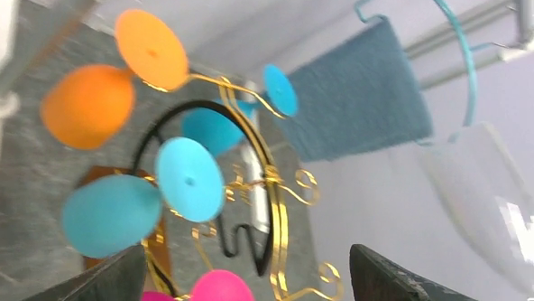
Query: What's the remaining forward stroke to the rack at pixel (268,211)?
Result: 146 mm
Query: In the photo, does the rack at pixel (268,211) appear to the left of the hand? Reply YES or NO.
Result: NO
